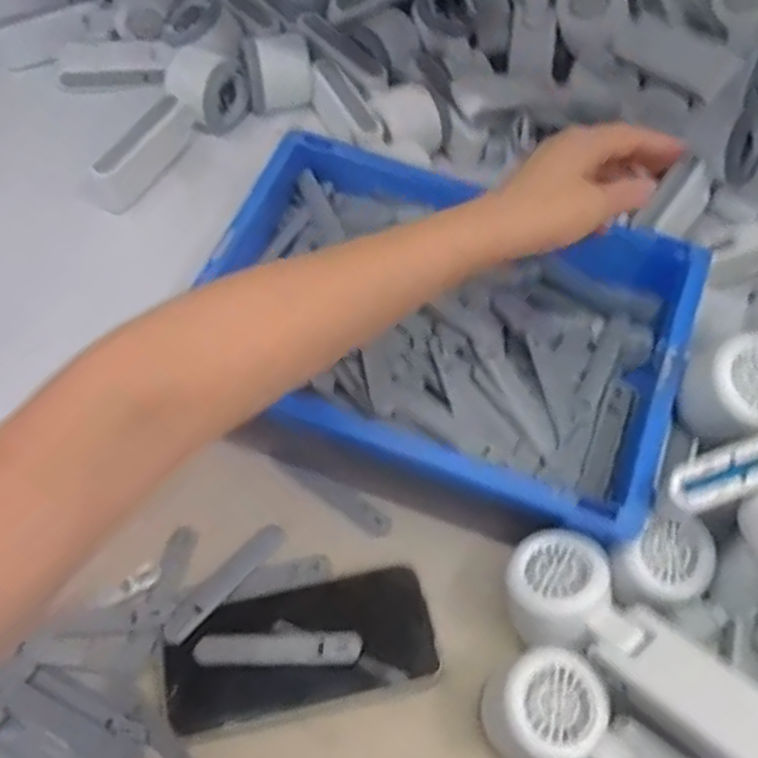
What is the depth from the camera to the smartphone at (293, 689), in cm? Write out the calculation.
Edges: (164, 678), (431, 622)
Real size across the view ~ 16.0 cm
Apparent size = sqrt((431 - 164)**2 + (678 - 622)**2) = 273 px
Focal length ~ 800 px
Distance = focal length * real size / apparent size = 800 * 16.0 / 273 = 46.9 cm
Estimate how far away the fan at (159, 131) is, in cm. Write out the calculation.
Edges: (227, 57), (117, 214)
Real size across the view ~ 15.6 cm
Apparent size = sqrt((227 - 117)**2 + (214 - 57)**2) = 192 px
Distance = focal length * real size / apparent size = 800 * 15.6 / 192 = 65.0 cm
